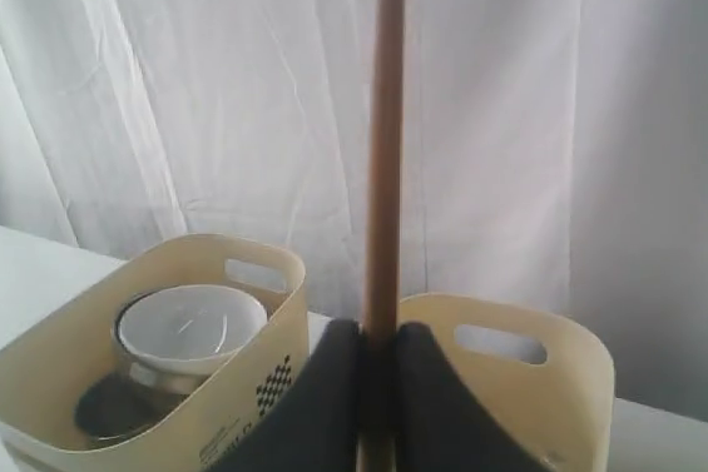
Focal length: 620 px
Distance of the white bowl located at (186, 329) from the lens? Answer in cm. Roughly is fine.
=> 54
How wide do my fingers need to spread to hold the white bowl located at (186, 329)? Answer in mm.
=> 115
